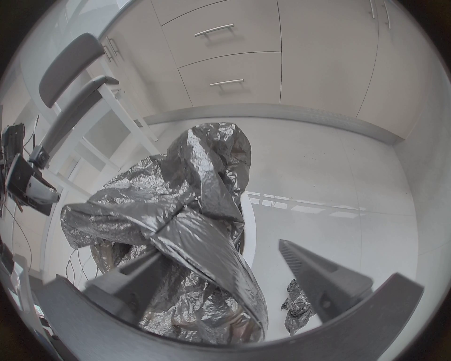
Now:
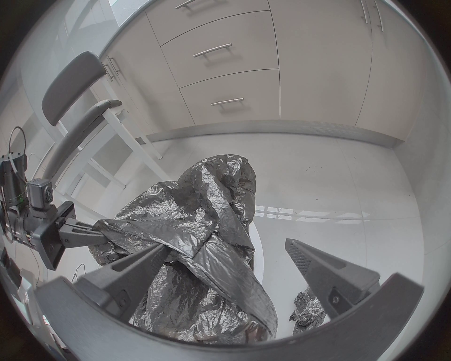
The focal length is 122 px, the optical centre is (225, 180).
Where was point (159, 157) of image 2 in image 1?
[155, 139]
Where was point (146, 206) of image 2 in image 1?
[133, 179]
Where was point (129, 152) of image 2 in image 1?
[125, 134]
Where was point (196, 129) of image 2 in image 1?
[194, 111]
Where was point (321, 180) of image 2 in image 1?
[319, 169]
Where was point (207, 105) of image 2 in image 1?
[206, 86]
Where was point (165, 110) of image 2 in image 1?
[162, 91]
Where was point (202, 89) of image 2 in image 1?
[201, 69]
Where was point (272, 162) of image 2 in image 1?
[270, 147]
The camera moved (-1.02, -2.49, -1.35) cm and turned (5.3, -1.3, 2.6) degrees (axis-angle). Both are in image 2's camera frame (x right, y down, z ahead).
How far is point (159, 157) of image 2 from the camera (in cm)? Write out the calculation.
In image 1: (155, 139)
Lens distortion: too large to triangulate
Depth ≈ 74.5 cm
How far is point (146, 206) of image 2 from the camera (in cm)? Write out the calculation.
In image 1: (133, 179)
Lens distortion: too large to triangulate
Depth ≈ 18.0 cm
